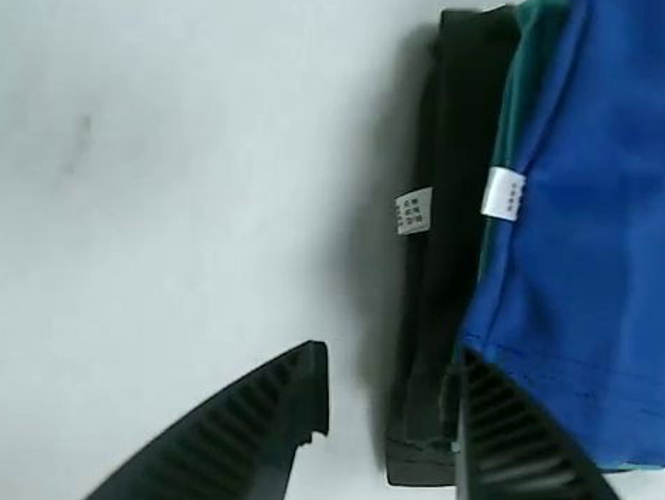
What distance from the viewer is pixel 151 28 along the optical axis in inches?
8.78

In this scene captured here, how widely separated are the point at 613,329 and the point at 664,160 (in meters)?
0.05

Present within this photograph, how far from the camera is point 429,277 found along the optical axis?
216mm

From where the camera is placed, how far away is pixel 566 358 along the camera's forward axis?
16.9 cm

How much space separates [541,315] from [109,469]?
149mm

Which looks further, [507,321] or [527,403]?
[507,321]

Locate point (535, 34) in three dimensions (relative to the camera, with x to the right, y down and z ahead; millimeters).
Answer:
(64, -68, 201)

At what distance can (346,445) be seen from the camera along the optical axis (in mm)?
231

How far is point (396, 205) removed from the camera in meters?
0.24

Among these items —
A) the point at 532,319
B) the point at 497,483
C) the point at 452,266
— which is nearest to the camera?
the point at 497,483

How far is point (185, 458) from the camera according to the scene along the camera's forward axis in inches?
3.80

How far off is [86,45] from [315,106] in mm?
78

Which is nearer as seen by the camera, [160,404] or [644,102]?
[644,102]

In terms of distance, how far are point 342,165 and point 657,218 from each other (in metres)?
0.11

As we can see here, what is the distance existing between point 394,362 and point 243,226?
0.07m

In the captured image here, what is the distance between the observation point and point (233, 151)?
22.7 centimetres

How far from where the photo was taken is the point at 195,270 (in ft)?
0.73

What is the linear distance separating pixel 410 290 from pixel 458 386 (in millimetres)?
117

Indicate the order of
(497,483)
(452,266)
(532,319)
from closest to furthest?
(497,483)
(532,319)
(452,266)

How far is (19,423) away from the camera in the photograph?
20.9 centimetres

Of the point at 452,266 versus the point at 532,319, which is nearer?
the point at 532,319

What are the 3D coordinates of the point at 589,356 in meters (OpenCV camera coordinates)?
(0.069, 0.029, 0.169)

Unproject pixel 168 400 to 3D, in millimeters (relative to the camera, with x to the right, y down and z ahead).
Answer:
(-56, 52, 219)
